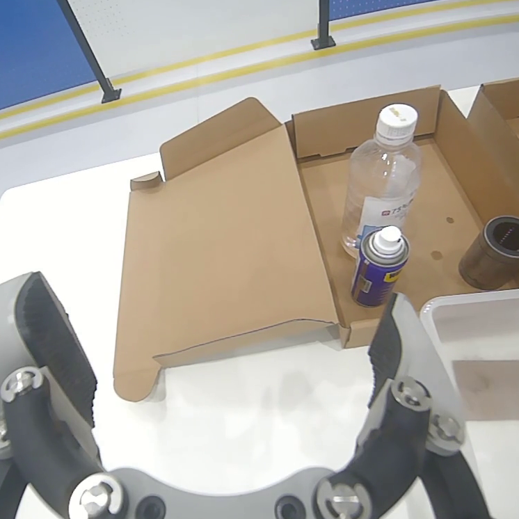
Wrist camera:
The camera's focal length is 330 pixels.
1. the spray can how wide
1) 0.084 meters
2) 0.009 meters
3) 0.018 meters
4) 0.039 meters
4
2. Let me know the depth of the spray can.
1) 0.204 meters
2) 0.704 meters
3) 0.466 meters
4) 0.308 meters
4
